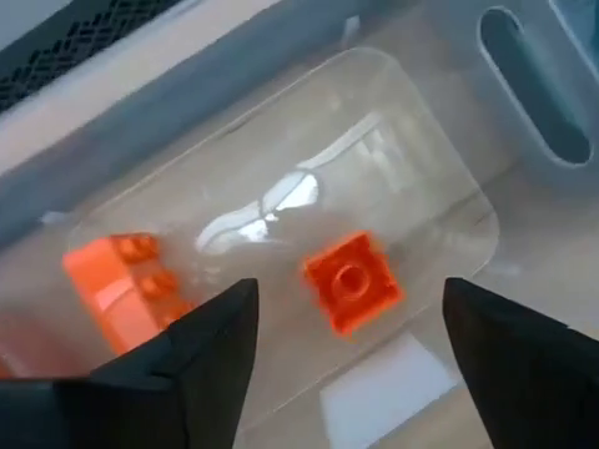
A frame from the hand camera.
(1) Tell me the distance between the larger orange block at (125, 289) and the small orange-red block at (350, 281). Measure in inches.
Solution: 3.3 in
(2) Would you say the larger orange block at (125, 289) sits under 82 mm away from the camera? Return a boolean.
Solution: False
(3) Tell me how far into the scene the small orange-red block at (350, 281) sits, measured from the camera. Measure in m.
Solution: 0.159 m
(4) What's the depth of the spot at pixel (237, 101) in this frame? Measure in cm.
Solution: 18.4 cm
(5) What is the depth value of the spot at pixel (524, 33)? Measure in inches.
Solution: 4.7 in
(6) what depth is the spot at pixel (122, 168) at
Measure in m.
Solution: 0.179 m
